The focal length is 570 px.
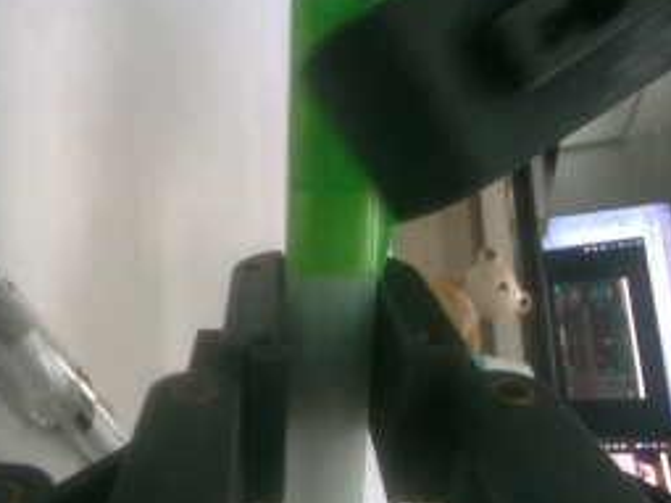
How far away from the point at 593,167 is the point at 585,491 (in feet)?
14.606

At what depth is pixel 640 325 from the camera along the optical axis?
1.739 m

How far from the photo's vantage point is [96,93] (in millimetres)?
156

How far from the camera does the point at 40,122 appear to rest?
0.135 meters

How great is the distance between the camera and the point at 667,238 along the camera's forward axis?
374.2 centimetres

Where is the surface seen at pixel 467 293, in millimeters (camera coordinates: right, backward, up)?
(62, -283, -20)

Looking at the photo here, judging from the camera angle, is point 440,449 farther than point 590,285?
No

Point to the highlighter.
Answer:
(332, 143)

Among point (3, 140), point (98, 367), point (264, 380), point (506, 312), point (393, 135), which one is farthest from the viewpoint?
point (506, 312)

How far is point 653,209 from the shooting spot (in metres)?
3.816

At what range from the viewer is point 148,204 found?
0.577 feet

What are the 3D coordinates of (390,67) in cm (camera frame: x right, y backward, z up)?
(0.4, -4.8, 1.5)

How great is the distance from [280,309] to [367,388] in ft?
0.060

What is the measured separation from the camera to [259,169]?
0.262m

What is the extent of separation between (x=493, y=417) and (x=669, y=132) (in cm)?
443.0

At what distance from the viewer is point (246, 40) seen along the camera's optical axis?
0.859 feet

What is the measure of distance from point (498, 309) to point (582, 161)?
4.253 meters
